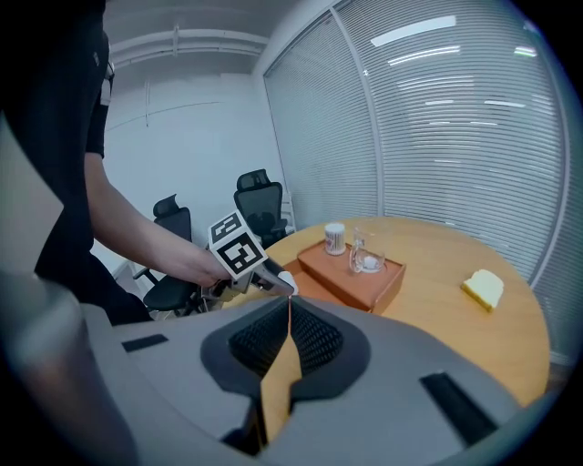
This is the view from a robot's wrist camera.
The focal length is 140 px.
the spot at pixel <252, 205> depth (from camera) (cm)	131
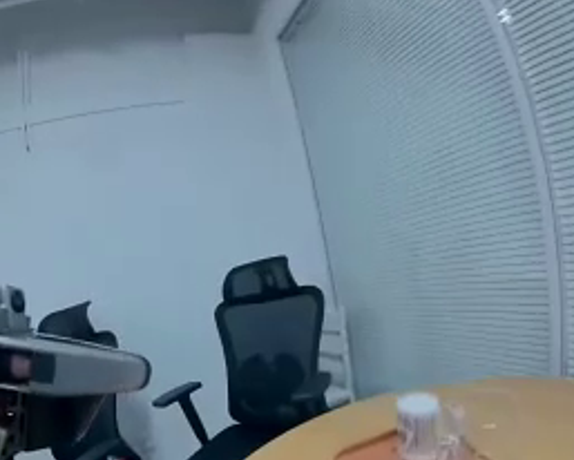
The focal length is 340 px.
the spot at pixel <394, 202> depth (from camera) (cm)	131
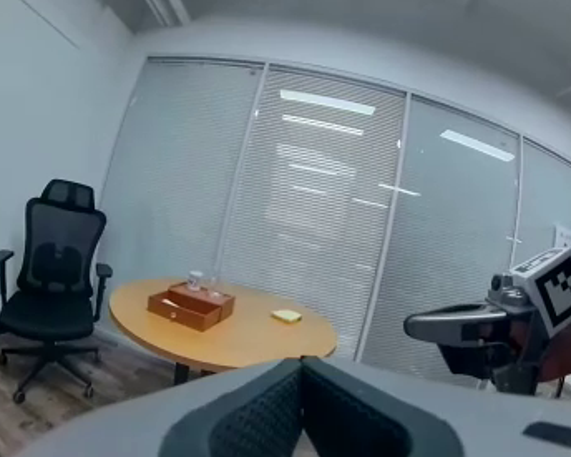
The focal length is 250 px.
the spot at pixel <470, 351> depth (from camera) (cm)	21
